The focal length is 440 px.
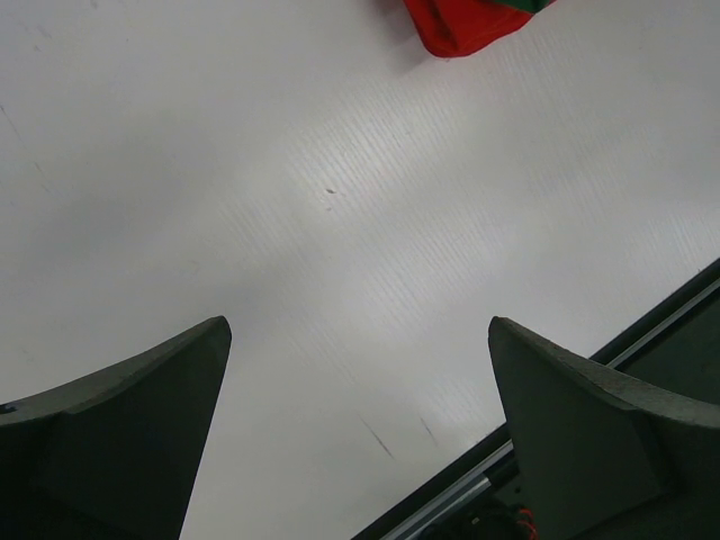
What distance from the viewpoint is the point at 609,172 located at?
383 mm

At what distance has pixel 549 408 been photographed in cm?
10.3

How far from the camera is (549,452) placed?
103mm

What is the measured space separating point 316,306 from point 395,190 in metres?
0.108

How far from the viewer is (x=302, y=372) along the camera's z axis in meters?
0.353

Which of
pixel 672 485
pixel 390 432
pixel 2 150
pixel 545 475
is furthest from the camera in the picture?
pixel 390 432

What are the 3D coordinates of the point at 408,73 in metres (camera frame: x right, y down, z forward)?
(0.034, -0.151, 0.326)

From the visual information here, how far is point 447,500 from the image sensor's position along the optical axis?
1.349 feet

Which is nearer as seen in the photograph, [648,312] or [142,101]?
[142,101]

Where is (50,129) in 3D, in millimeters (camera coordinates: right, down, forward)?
(-201, -95, 281)

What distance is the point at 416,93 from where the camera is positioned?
330 mm

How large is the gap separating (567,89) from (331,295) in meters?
0.255

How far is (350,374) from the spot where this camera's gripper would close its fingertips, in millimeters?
223

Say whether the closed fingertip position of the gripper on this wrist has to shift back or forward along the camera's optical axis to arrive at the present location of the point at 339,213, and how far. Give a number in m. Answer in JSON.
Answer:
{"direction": "forward", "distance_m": 0.185}

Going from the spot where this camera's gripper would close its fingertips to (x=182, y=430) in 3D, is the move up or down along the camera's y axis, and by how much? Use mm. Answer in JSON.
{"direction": "down", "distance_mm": 22}

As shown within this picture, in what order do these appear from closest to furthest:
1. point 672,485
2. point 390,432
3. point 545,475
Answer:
point 672,485, point 545,475, point 390,432

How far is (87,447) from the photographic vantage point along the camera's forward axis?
7.5cm

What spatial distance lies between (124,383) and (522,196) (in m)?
0.344

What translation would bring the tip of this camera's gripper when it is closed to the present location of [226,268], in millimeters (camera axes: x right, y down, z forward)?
(-98, -24, 174)

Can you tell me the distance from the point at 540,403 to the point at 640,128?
14.72 inches

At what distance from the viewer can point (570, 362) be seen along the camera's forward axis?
102mm

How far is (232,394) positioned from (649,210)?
39.9 centimetres

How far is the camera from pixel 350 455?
0.379 m

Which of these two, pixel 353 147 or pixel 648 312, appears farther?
pixel 648 312

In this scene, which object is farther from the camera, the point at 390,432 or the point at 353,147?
the point at 390,432

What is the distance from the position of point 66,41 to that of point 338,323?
0.260m

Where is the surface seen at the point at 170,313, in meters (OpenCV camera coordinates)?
(-0.140, 0.026, 0.320)
